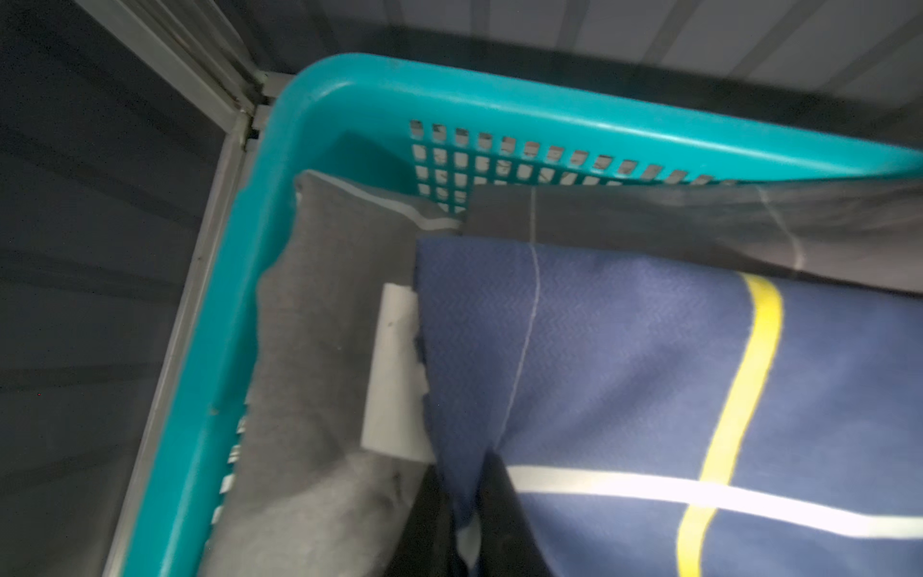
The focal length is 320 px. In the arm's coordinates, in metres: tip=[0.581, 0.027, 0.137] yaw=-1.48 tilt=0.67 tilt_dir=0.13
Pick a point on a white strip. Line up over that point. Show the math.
White strip: pixel (533, 479)
Where the gripper would land: (460, 470)
Gap right in the image ≈ 0.022 m
Gap up in the image ≈ -0.002 m
Image right, in the arm's axes = (cos(yaw), sin(yaw)) = (cos(-1.48), sin(-1.48)) = (0.091, -0.996)
Image up, in the arm's axes = (-sin(yaw), cos(yaw)) = (0.996, 0.091)
Move = gap right * image right + gap up * image up = 0.022 * (0.091, -0.996) + (-0.002) * (0.996, 0.091) = (0.000, -0.022) m
New position = tip + move = (0.581, 0.027) + (0.000, -0.022) = (0.581, 0.005) m
Length of the move = sqrt(0.000^2 + (-0.022)^2) = 0.022 m
Lined up before moving (within 0.02 m)? 0.022 >= 0.02, so no
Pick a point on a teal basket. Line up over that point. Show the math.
Teal basket: pixel (408, 127)
Where the gripper would land: (460, 470)
Gap right in the image ≈ -0.024 m
Gap up in the image ≈ 0.126 m
Image right, in the arm's axes = (cos(yaw), sin(yaw)) = (cos(-1.48), sin(-1.48)) = (0.091, -0.996)
Image up, in the arm's axes = (-sin(yaw), cos(yaw)) = (0.996, 0.091)
Move = gap right * image right + gap up * image up = -0.024 * (0.091, -0.996) + 0.126 * (0.996, 0.091) = (0.123, 0.035) m
New position = tip + move = (0.581, 0.027) + (0.123, 0.035) = (0.704, 0.062) m
Length of the move = sqrt(0.123^2 + 0.035^2) = 0.128 m
Lined up before moving (within 0.02 m)? 0.128 >= 0.02, so no
